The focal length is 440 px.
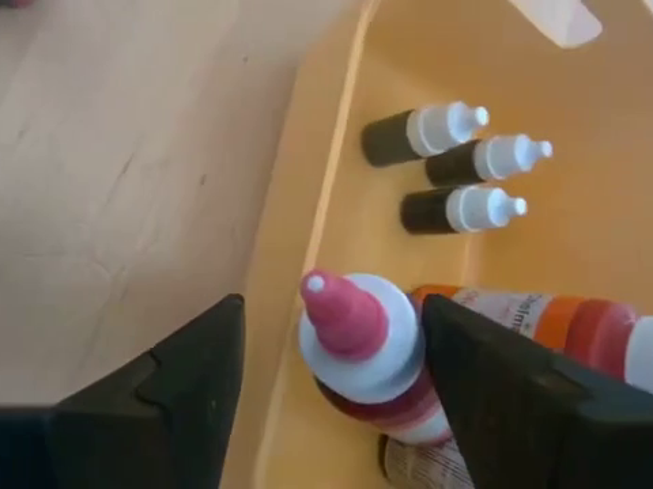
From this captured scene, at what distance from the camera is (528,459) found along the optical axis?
0.232ft

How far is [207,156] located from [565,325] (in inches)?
4.79

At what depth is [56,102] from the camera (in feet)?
0.386

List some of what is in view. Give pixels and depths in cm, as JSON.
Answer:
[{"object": "pink-capped bottle", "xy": [359, 333], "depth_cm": 8.7}]

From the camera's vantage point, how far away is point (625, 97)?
0.609ft

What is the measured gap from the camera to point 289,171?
0.436 feet

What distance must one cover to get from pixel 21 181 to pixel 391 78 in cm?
14.7

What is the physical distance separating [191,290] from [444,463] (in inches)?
3.97

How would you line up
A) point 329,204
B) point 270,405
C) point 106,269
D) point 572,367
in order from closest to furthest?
point 572,367 → point 270,405 → point 106,269 → point 329,204

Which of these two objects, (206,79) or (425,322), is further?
(206,79)

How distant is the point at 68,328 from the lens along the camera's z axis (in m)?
0.119

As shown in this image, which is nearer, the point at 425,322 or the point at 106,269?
the point at 425,322

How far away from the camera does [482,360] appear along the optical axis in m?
0.082

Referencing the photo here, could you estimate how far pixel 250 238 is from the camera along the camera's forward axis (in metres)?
0.154

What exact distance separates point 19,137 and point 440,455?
160 millimetres

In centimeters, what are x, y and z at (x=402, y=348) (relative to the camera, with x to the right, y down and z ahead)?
(1.5, 2.2, 9.4)

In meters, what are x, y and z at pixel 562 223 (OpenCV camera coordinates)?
(0.100, -0.009, 0.199)

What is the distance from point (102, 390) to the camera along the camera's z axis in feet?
0.188
